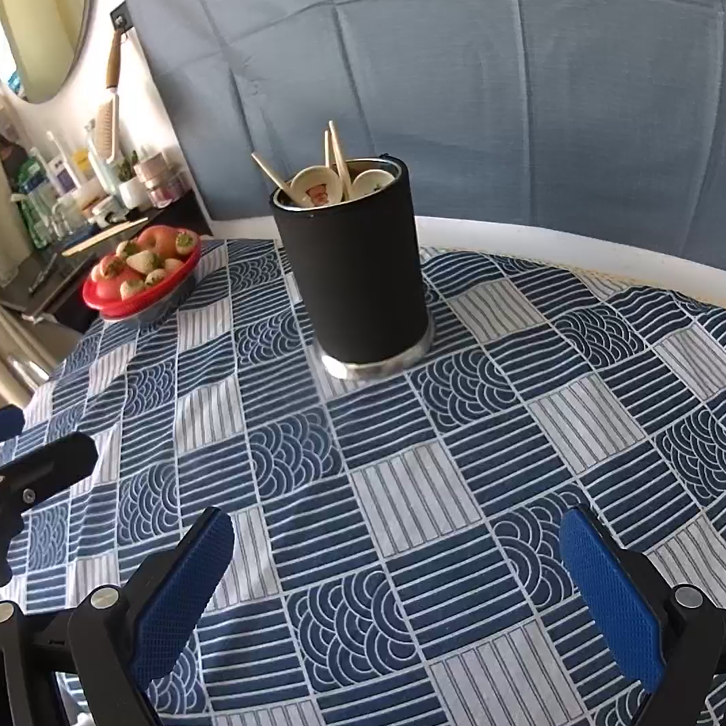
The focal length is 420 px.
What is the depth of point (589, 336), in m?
0.360
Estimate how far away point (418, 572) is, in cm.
25.4
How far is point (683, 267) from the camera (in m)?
0.398
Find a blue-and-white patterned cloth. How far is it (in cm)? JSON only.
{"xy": [397, 651], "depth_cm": 22.2}
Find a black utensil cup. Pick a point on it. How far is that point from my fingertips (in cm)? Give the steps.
Where the fingertips would meet: pixel (394, 509), depth ≈ 12.9 cm
Black utensil cup: pixel (352, 254), depth ≈ 28.1 cm
Ahead = object depth - fingertip depth = 28.1 - 12.9 = 15.2 cm
Right of the fingertips ≈ -2.8 cm
Down from the fingertips ≈ -13.5 cm
Total distance = √(ahead² + right² + down²) = √(15.2² + (-2.8)² + (-13.5)²) = 20.5 cm
